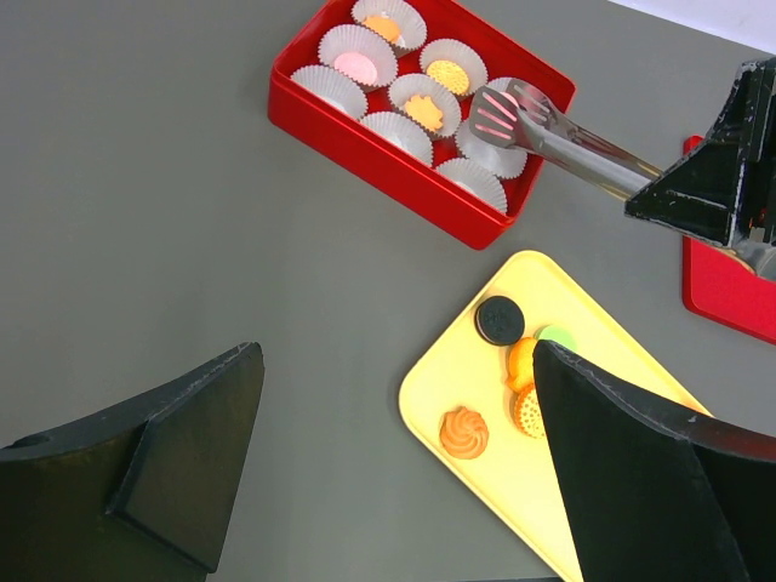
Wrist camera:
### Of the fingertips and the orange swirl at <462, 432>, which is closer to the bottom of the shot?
The orange swirl at <462, 432>

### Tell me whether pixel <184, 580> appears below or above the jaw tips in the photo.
Below

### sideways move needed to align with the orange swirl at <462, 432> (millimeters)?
Right 53 mm

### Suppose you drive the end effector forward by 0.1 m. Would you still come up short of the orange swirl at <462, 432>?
No

